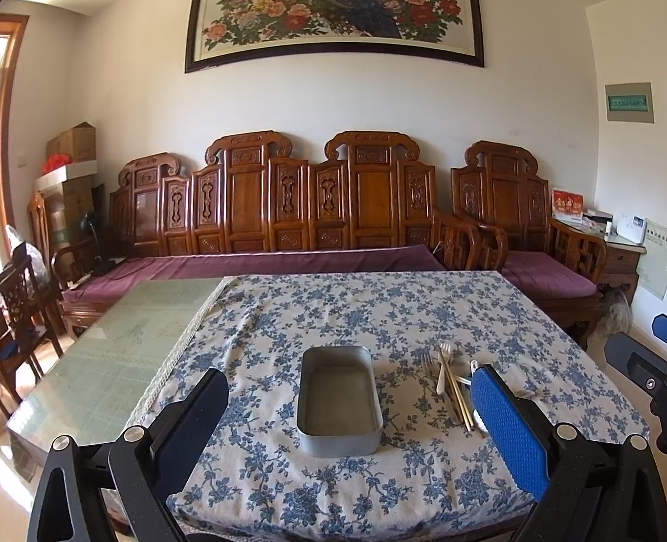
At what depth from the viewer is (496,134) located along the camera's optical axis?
4.968ft

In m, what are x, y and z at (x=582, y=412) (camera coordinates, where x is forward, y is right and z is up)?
(0.368, 0.461, -0.259)

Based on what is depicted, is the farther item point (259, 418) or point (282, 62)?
point (282, 62)

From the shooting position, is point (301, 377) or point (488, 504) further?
point (301, 377)

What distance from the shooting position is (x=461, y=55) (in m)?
1.34

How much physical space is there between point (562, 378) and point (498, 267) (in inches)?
27.55

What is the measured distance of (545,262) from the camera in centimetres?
134.7

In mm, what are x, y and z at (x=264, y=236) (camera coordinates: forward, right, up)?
(1643, -386, 196)

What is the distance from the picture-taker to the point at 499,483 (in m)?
0.29

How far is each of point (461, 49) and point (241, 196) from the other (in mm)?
1597

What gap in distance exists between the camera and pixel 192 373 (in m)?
0.55

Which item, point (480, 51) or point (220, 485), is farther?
point (480, 51)

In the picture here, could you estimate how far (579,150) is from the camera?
1.47 meters

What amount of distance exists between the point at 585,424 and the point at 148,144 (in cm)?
234.5

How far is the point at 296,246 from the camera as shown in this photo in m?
1.65

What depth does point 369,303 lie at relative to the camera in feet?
2.68

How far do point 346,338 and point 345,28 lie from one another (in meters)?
1.68

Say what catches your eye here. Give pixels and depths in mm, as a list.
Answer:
- grey metal tray [340,400]: 484 mm
- carved wooden sofa [276,216]: 1628 mm
- blue-flowered tablecloth [350,314]: 768 mm
